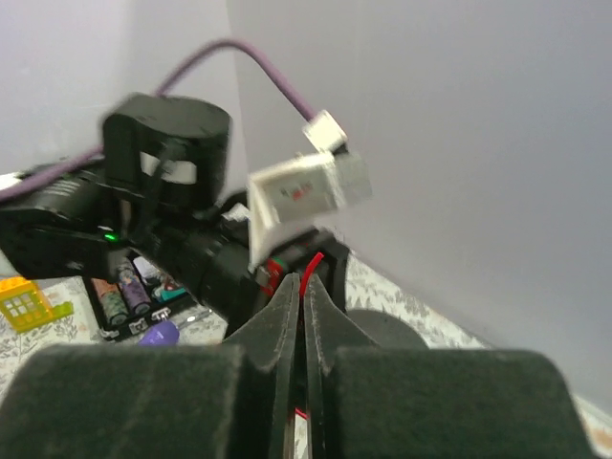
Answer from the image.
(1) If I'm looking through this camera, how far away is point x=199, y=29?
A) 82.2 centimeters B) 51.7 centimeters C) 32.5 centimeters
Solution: A)
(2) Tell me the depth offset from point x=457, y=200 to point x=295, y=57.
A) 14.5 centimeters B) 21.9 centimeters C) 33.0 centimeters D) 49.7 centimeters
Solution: A)
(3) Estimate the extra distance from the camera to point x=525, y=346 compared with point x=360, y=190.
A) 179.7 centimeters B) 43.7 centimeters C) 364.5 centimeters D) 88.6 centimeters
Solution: B)
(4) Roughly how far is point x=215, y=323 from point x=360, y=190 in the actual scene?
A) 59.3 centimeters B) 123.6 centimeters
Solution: A)
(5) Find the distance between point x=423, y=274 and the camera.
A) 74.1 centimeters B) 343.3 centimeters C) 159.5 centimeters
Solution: A)
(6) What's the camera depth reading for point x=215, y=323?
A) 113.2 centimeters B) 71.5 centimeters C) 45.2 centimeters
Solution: B)
